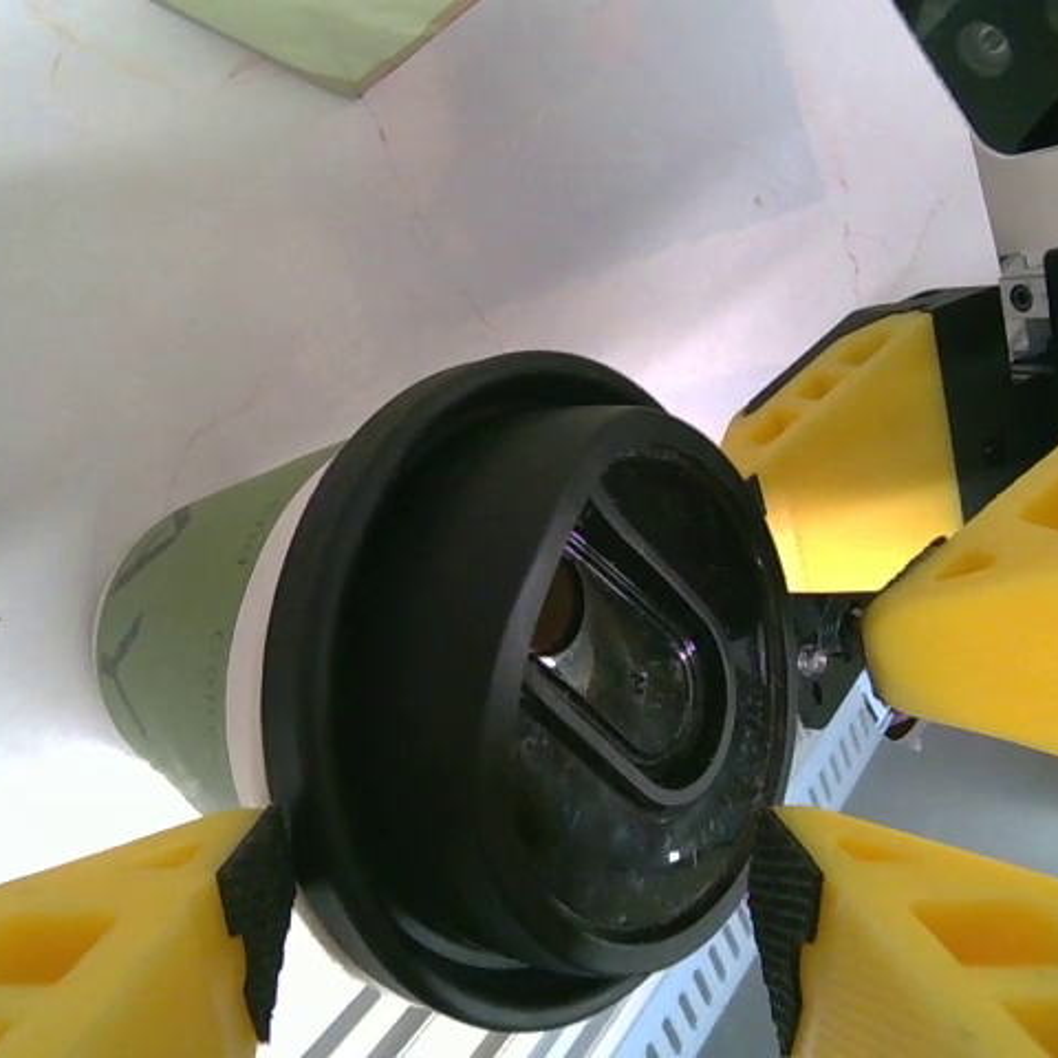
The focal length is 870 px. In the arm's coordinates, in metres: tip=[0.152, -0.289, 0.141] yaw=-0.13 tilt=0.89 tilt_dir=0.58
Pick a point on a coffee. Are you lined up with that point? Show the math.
Coffee: pixel (523, 774)
Where the gripper would land if lowered straight down: (518, 850)
Gap right in the picture ~ 0.002 m
Gap up in the picture ~ 0.007 m
Picture right, in the arm's axes = (cos(yaw), sin(yaw)) = (cos(-0.13), sin(-0.13)) = (0.992, -0.130)
Picture up, in the arm's axes = (-sin(yaw), cos(yaw)) = (0.130, 0.992)
Move = gap right * picture right + gap up * picture up = 0.002 * (0.992, -0.130) + 0.007 * (0.130, 0.992) = (0.003, 0.007) m
New position = tip + move = (0.152, -0.289) + (0.003, 0.007) = (0.155, -0.282) m
Distance to move = sqrt(0.003**2 + 0.007**2) = 0.008 m
Lined up (within 0.02 m)? 0.008 < 0.02, so yes
